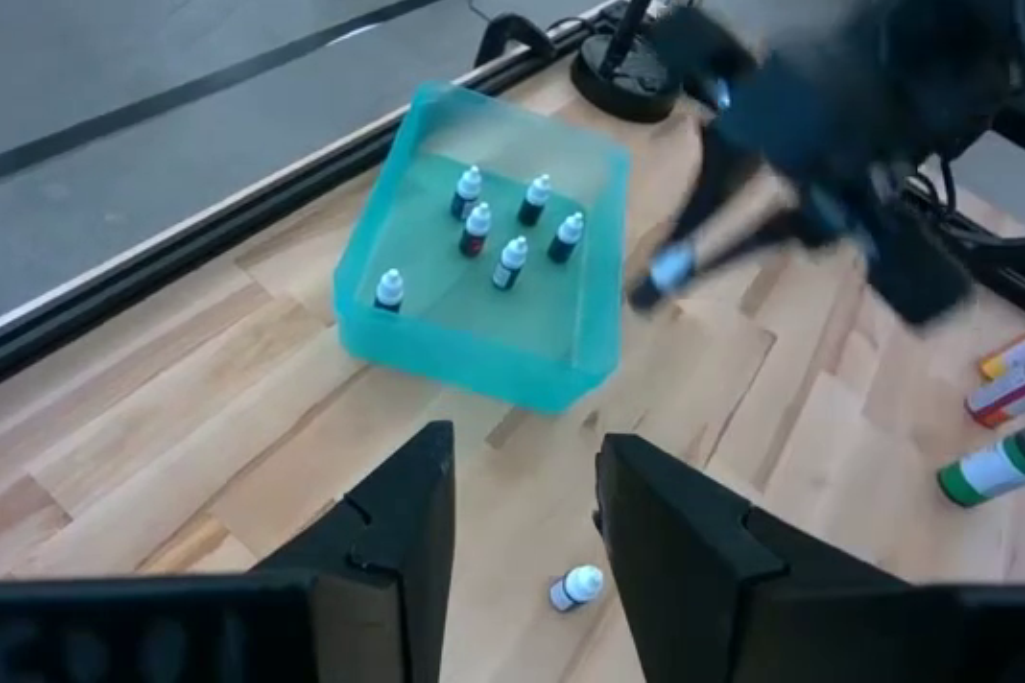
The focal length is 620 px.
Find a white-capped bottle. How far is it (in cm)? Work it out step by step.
Pixel: (513, 259)
Edge pixels: (499, 288), (522, 237)
Span in the image = √((522 - 499)² + (288 - 237)²) = 56 px
Actual span ≈ 3.9 cm
Distance = focal length × actual span / span in the image = 620 × 3.9 / 56 = 43.2 cm
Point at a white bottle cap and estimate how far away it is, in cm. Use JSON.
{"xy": [388, 292], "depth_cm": 40.1}
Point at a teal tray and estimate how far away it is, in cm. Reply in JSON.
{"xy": [444, 330], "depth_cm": 36.1}
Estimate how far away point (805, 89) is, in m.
0.239
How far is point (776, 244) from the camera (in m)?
0.279
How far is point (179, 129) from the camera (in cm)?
153.3
